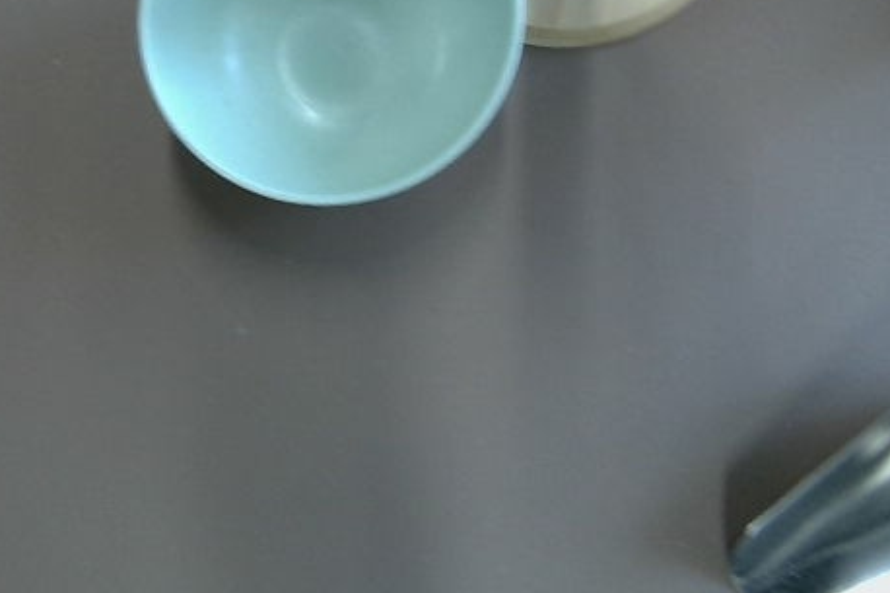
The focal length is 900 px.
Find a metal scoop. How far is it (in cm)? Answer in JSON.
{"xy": [877, 557], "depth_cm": 32.6}
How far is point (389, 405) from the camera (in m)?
0.361
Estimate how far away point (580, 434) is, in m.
0.355
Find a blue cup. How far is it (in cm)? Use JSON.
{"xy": [333, 8], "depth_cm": 36.5}
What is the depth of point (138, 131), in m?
0.374
